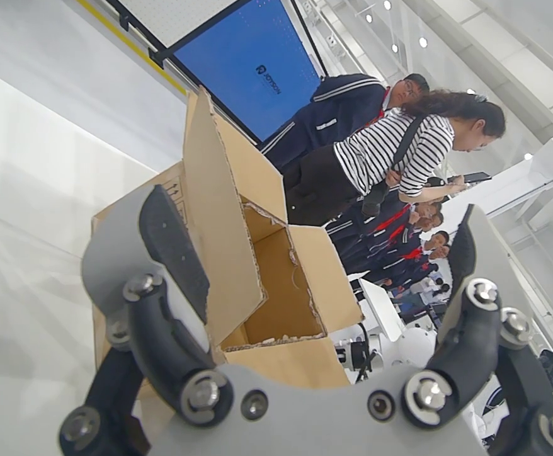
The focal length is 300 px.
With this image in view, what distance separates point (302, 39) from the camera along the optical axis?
8.541 feet

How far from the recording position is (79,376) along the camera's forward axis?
34.7 cm

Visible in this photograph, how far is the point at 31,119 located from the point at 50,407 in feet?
1.176

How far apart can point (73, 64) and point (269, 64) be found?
5.554 feet

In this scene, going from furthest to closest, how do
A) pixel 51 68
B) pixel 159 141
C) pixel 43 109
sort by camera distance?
pixel 159 141 > pixel 51 68 > pixel 43 109

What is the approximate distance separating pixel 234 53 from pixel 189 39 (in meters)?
0.389

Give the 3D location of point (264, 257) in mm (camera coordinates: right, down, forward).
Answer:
(-23, 57, 612)

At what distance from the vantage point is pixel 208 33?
7.535 ft

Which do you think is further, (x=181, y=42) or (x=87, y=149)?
(x=181, y=42)

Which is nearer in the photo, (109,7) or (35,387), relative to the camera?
(35,387)

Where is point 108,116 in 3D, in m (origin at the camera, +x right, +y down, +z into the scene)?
(-0.893, -0.592, 1.633)

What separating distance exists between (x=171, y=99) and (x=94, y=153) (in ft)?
6.912

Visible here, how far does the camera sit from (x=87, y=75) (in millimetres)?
1602

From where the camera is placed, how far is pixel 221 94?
2.872m

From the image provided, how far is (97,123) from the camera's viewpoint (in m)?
1.537

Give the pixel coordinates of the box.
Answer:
(268, 264)

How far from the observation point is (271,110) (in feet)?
10.675

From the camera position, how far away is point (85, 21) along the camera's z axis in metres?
1.765
